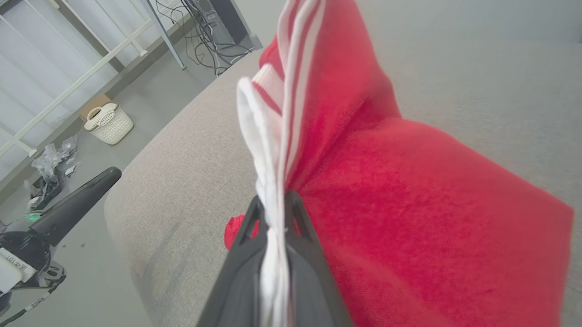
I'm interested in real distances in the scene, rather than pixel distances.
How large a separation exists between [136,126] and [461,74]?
1438 millimetres

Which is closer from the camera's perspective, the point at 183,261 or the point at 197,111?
the point at 183,261

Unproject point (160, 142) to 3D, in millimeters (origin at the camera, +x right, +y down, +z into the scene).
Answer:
(-259, -41, 549)

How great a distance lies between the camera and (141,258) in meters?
0.356

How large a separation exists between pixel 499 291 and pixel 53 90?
7.187ft

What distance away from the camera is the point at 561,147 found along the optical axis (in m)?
0.217

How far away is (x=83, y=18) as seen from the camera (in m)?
1.605

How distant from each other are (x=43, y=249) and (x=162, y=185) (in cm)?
21.8

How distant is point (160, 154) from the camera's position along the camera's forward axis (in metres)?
0.513

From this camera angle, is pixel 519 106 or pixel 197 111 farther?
pixel 197 111

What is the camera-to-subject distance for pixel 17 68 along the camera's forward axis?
4.849 ft

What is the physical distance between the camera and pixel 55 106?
162.4 centimetres

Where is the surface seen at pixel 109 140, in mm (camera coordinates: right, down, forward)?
(-904, -118, 1353)

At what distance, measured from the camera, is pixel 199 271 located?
29.4 centimetres

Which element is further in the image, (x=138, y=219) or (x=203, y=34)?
(x=203, y=34)

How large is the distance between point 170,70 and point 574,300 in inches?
72.37

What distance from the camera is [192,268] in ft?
0.993
